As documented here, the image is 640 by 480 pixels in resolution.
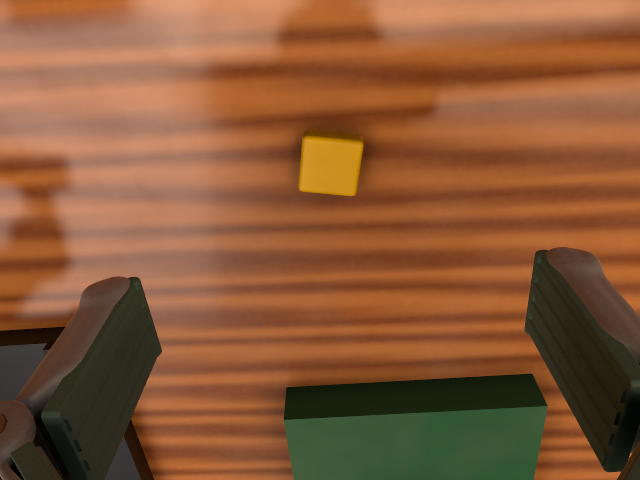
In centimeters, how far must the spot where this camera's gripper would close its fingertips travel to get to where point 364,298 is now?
11.9

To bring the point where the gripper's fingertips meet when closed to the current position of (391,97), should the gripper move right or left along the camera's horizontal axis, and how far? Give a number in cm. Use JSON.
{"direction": "right", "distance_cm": 2.3}

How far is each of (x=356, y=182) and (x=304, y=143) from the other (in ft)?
0.087

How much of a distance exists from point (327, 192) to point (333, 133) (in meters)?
0.024

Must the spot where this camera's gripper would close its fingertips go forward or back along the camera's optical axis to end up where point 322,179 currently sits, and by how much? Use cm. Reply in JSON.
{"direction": "forward", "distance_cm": 7.5}

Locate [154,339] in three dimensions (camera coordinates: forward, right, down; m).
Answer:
(0.138, -0.043, 0.026)

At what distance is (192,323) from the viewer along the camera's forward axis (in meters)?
0.261

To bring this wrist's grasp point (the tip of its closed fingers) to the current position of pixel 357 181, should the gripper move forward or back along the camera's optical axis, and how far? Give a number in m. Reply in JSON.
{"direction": "forward", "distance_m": 0.076}

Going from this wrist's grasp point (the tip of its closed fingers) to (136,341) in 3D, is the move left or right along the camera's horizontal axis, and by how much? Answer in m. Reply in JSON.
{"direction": "left", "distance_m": 0.048}

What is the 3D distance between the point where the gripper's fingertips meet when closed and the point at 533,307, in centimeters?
4.8

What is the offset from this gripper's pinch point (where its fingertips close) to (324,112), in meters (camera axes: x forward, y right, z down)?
(0.072, -0.003, -0.066)

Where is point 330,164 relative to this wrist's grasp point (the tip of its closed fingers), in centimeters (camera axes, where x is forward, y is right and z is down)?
(7.2, 0.0, -4.5)

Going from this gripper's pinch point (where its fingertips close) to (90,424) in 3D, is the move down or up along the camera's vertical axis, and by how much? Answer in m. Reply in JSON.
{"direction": "down", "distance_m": 0.020}

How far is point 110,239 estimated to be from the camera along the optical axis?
0.237 metres

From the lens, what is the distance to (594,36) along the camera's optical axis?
0.192m

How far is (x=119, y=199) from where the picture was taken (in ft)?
0.745

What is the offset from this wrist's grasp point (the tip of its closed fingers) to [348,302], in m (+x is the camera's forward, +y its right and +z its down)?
(0.118, 0.009, 0.015)

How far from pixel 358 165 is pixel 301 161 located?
23 millimetres

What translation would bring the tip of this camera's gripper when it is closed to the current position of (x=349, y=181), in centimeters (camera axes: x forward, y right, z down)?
(7.6, 0.7, -3.9)

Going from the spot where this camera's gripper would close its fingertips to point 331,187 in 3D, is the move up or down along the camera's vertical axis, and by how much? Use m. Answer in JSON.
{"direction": "up", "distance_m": 0.037}
